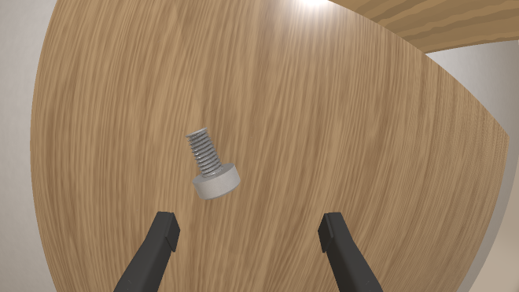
With the gripper as reference, the bolt at column 211, row 168 sits to the left.
Along the gripper's pointing direction, pixel column 362, row 125 lies ahead of the fingertips by 0.117 m.
If you compare pixel column 73, row 212 and pixel column 299, row 280, the one nearest the gripper jaws is pixel column 299, row 280.
Horizontally, pixel column 362, row 125 is offset from the gripper to the right.
Along the gripper's pointing direction, the bolt at column 211, row 168 lies ahead of the fingertips by 0.056 m.
